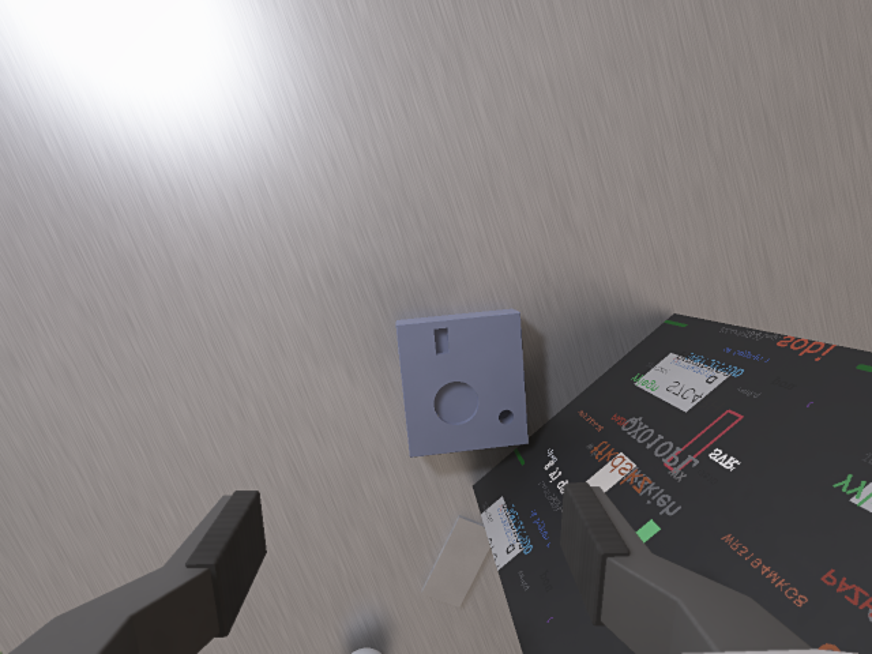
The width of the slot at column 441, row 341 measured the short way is 0.9cm.
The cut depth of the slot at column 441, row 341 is 0.5cm.
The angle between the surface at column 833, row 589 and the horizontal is 90°.
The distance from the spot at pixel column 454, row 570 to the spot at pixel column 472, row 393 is 13.8cm.
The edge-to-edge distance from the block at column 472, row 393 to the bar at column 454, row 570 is 5.7cm.
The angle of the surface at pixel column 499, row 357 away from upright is 90°.
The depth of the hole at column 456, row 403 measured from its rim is 0.4cm.
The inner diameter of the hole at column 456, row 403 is 2.9cm.
